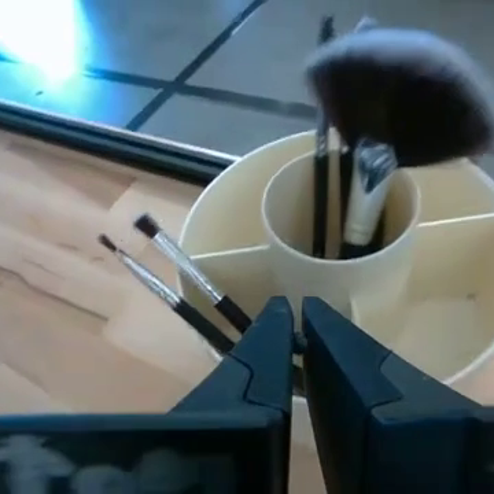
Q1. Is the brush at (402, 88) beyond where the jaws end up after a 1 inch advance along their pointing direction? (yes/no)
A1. Yes.

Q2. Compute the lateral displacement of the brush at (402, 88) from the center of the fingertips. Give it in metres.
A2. Right 0.036 metres.

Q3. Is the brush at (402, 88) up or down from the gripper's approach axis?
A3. Up.

